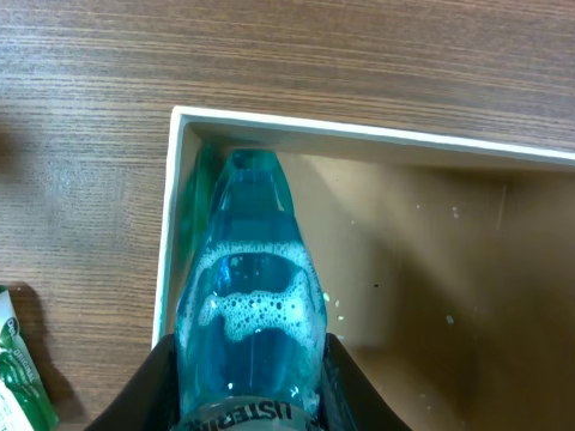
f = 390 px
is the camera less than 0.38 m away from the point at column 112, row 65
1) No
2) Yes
2) Yes
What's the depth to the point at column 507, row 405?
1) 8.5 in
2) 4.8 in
1) 8.5 in
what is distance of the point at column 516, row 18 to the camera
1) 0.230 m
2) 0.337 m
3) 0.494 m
1) 0.230 m
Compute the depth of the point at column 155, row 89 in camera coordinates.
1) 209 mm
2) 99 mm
1) 209 mm
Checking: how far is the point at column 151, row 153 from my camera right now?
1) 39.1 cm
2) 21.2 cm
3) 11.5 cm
2) 21.2 cm
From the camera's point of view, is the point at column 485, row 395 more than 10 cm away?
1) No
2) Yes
2) Yes
